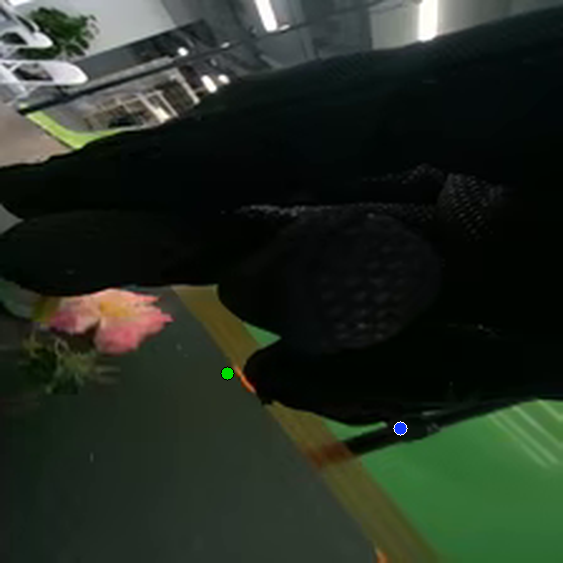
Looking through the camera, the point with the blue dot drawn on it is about 36.0 centimetres away.
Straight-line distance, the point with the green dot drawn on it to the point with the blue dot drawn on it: 18.4 centimetres.
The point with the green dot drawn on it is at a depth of 26.0 centimetres.
